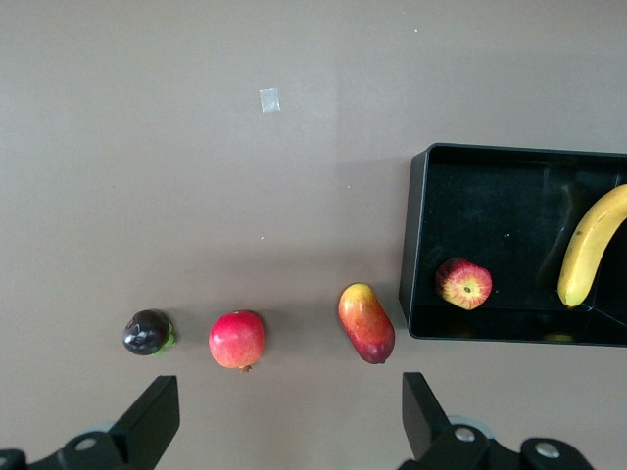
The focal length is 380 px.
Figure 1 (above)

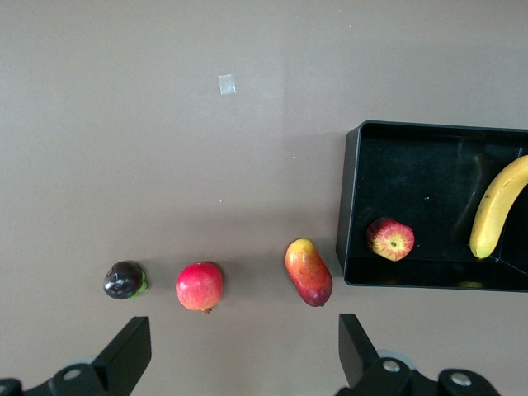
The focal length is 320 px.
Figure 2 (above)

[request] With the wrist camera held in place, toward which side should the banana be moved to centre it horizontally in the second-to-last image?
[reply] left
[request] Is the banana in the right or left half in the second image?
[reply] right
